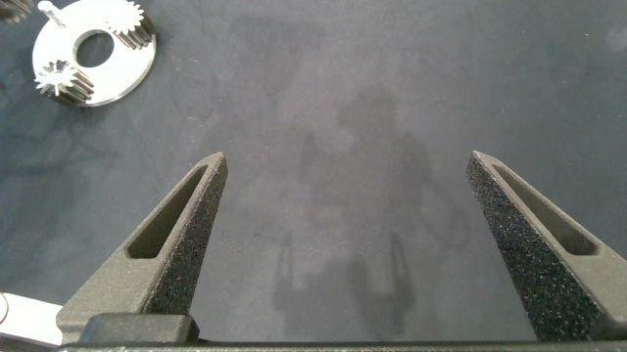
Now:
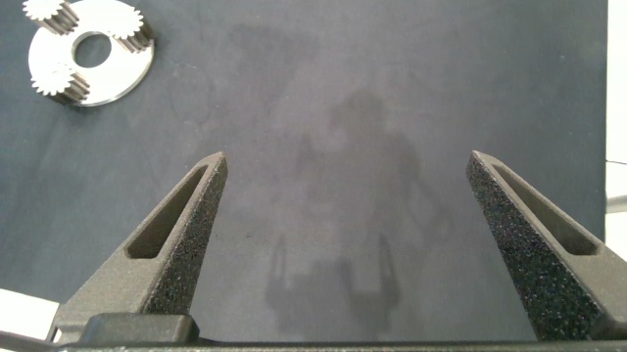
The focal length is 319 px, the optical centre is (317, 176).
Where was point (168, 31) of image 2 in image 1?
[170, 26]
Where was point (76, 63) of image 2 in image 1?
[78, 62]
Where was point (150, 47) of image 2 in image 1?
[152, 42]
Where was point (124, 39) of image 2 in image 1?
[125, 35]
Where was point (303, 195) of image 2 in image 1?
[311, 189]
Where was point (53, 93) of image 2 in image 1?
[56, 93]
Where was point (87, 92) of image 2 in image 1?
[91, 92]
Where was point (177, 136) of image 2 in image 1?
[181, 132]
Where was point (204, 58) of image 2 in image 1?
[206, 51]
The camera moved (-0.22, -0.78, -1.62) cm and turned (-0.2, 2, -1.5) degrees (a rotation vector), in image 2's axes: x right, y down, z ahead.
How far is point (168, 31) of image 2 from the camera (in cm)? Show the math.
Match in image 1: (170, 26)
Lens distortion: small
Without the rotation = (170, 26) rotated by (0.2, -2, 1.5) degrees = (160, 18)
Shift in y = 18 - 31 = -13 px
Pixels from centre = 18 - 176 = -158 px
Depth = (focal length × move down - pixels from centre × move ahead) / shift = (319 × (-0.78) - (-158) × (-1.62)) / (-13) = (-248.82 - 255.96) / (-13) = -504.78 / (-13) = 38.8 cm
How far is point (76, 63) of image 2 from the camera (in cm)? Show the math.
Match in image 1: (78, 62)
Lens distortion: small
Without the rotation = (78, 62) rotated by (0.2, -2, 1.5) degrees = (63, 51)
Shift in x = 63 - 76 = -13 px
Pixels from centre = 63 - 317 = -254 px
Depth = (focal length × move right - pixels from centre × move ahead) / shift = (319 × (-0.22) - (-254) × (-1.62)) / (-13) = (-70.18 - 411.48) / (-13) = -481.66 / (-13) = 37.1 cm
